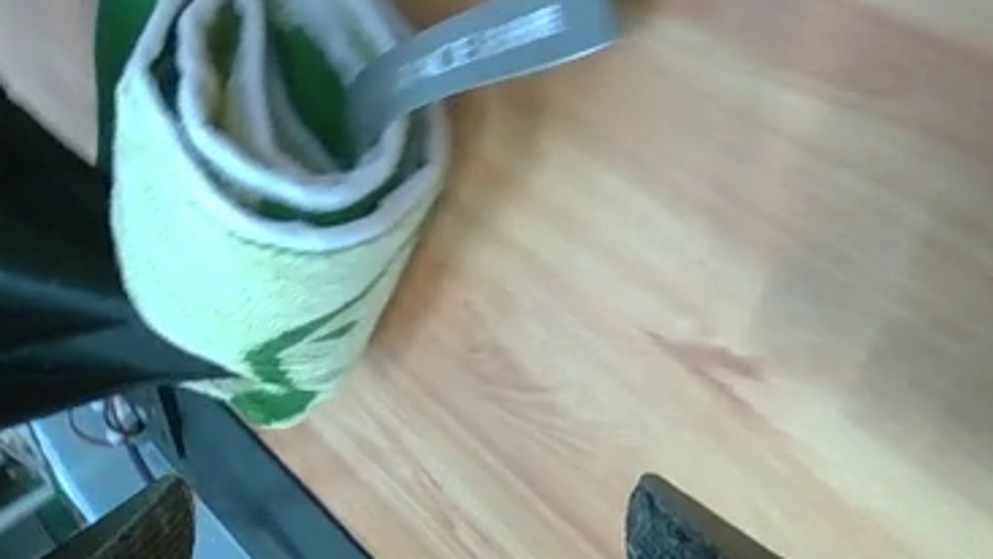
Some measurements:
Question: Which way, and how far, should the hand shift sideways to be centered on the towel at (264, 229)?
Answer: Left: 1.1 inches

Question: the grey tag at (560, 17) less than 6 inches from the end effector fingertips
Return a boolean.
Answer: True

